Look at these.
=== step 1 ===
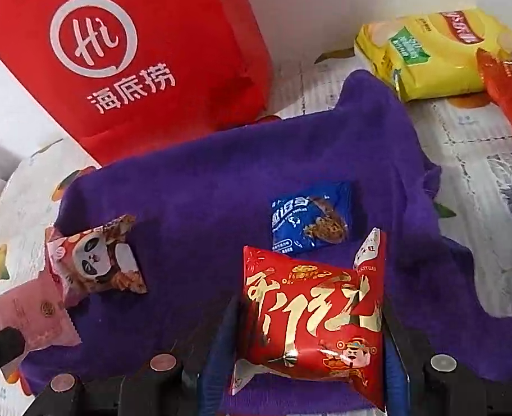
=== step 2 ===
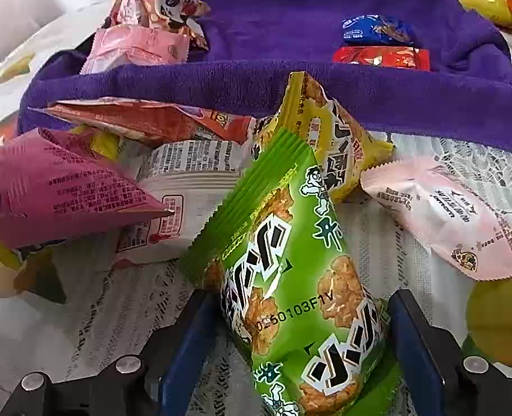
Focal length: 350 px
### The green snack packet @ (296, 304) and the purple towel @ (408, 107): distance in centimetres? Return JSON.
{"value_cm": 12.9}

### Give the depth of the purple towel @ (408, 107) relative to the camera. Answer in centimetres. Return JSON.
{"value_cm": 16.2}

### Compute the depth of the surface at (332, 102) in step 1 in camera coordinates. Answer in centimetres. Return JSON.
{"value_cm": 32.3}

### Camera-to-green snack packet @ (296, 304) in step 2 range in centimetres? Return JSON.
{"value_cm": 8.4}

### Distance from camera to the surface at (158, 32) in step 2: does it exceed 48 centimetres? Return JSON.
{"value": false}

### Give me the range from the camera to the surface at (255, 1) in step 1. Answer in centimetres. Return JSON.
{"value_cm": 33.3}

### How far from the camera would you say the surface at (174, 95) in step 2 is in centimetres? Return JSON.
{"value_cm": 18.4}

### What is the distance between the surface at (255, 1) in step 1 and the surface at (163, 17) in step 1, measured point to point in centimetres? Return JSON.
{"value_cm": 14.5}

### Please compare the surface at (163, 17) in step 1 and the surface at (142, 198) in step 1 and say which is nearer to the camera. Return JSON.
{"value": "surface at (163, 17) in step 1"}

